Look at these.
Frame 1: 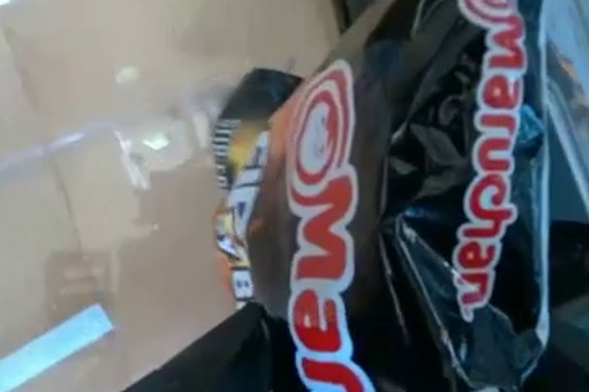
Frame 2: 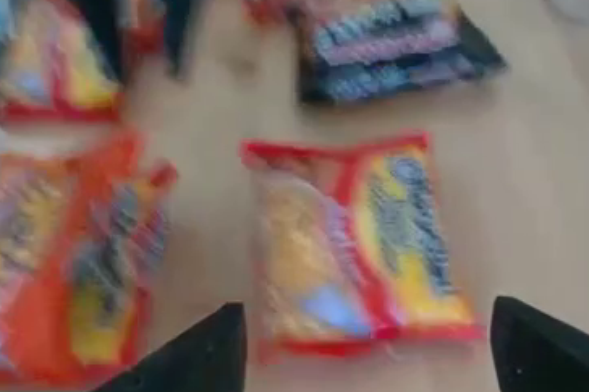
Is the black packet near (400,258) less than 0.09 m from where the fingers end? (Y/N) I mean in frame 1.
Y
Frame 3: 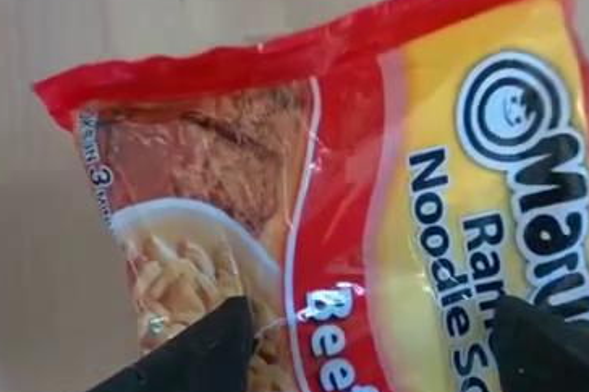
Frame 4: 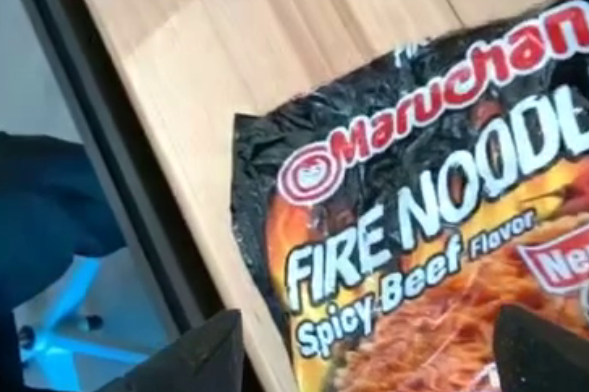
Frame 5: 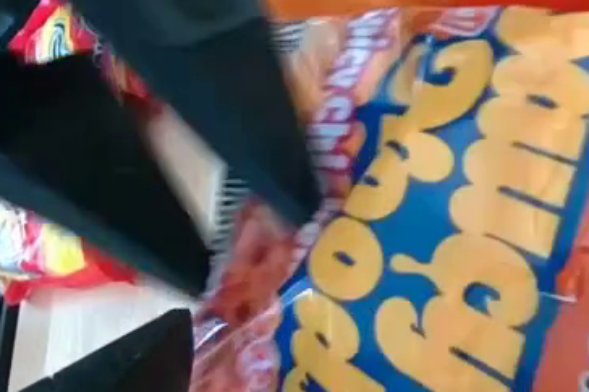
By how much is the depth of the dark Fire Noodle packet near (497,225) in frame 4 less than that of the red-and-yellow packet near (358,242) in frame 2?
0.161 m
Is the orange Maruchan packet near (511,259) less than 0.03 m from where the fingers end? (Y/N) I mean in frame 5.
N
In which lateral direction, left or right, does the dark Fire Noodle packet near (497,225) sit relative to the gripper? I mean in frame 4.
right
